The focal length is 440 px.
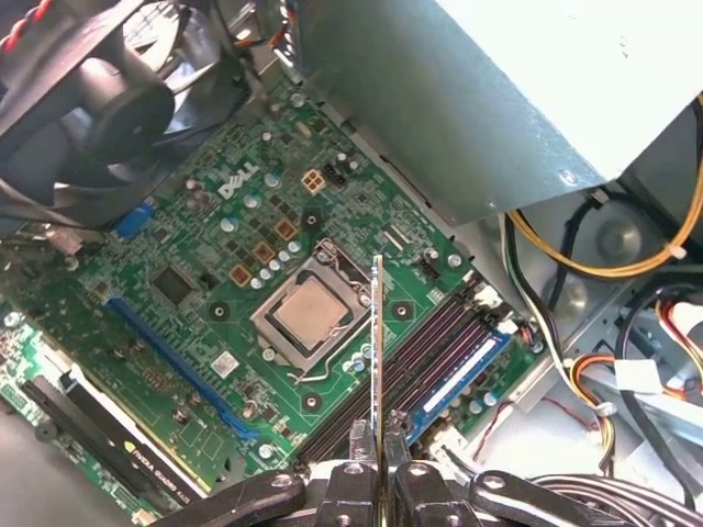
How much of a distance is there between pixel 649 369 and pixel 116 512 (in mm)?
287

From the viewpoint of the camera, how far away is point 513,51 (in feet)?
0.383

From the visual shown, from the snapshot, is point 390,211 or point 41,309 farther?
point 390,211

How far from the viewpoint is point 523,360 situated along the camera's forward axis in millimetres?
265

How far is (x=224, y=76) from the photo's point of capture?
179mm

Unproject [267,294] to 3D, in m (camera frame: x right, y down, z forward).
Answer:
(-0.048, 0.015, 0.252)

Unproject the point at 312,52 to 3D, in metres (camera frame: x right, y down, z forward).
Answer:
(-0.019, -0.110, 0.219)

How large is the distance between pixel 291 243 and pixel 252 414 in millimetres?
102

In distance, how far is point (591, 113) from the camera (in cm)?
11.8

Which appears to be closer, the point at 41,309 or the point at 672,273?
the point at 41,309

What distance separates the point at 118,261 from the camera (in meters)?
0.248

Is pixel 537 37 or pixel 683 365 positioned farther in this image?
pixel 683 365

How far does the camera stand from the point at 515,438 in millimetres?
277

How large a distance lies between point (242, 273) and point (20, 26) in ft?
0.512

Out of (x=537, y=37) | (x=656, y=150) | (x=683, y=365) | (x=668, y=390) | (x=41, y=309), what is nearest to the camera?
(x=537, y=37)

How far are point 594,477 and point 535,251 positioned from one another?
13.0 cm

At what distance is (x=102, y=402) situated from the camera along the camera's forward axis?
0.179 m

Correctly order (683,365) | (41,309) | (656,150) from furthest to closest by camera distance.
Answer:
(683,365)
(656,150)
(41,309)

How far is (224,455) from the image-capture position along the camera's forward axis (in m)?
0.211

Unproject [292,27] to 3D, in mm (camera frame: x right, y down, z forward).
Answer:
(-28, -119, 213)

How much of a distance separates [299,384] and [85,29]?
0.198m

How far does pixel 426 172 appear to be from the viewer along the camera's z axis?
23.1 centimetres

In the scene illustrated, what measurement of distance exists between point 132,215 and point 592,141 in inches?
8.74
